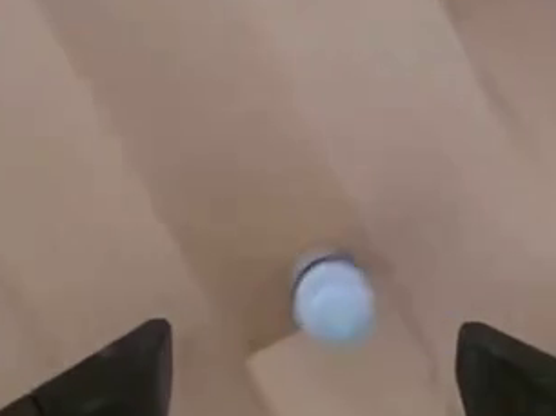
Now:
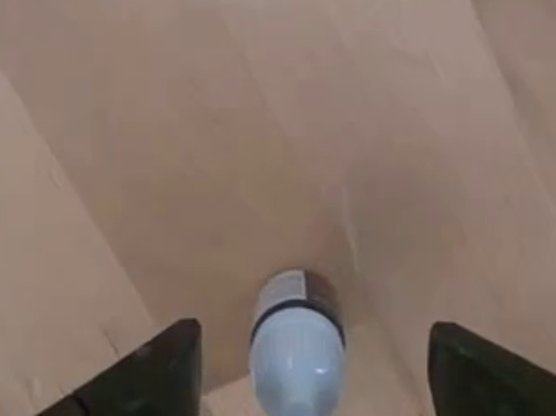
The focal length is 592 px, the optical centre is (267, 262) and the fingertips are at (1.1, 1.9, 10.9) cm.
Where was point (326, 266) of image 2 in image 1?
[348, 242]
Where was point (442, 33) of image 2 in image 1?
[435, 56]
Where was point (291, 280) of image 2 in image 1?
[319, 254]
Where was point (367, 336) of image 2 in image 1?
[386, 303]
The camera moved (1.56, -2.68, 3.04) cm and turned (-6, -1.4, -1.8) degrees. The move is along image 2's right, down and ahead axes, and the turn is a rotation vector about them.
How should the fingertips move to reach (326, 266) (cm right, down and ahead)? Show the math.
In image 1: (348, 242)
Lens distortion: small
Corrected for the turn = (348, 242) rotated by (6, 1.4, 1.8) degrees = (365, 182)
Disparity in y = 182 - 266 = -84 px
Pixels from centre = 182 - 262 = -80 px
Depth = (focal length · move down - pixels from centre · move ahead) / disparity = (592 · (-2.68) - (-80) · 3.04) / (-84) = (-1586.56 - (-243.2)) / (-84) = -1343.36 / (-84) = 16.0 cm
Right of the camera = (x - centre x) · depth / focal length = (326 - 267) · 16.0 / 592 = 1.6 cm
Down from the camera = (y - centre y) · depth / focal length = (266 - 262) · 16.0 / 592 = 0.1 cm
Offset = (right, down, depth) - fingertips = (1.6, 0.1, 16.0) - (1.1, 1.9, 10.9) = (0.5, -1.8, 5.1) cm
Would closing now pinch that exact spot? no
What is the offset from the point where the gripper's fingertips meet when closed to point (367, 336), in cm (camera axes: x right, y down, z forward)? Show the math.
In image 1: (386, 303)
Lens distortion: small
Corrected for the turn = (386, 303) rotated by (6, 1.4, 1.8) degrees = (400, 245)
Disparity in y = 245 - 336 = -91 px
Pixels from centre = 245 - 262 = -17 px
Depth = (focal length · move down - pixels from centre · move ahead) / disparity = (592 · (-2.68) - (-17) · 3.04) / (-91) = (-1586.56 - (-51.68)) / (-91) = -1534.88 / (-91) = 16.9 cm
Right of the camera = (x - centre x) · depth / focal length = (367 - 267) · 16.9 / 592 = 2.9 cm
Down from the camera = (y - centre y) · depth / focal length = (336 - 262) · 16.9 / 592 = 2.1 cm
Offset = (right, down, depth) - fingertips = (2.9, 2.1, 16.9) - (1.1, 1.9, 10.9) = (1.8, 0.2, 6.0) cm
Would closing now pinch that exact spot? no
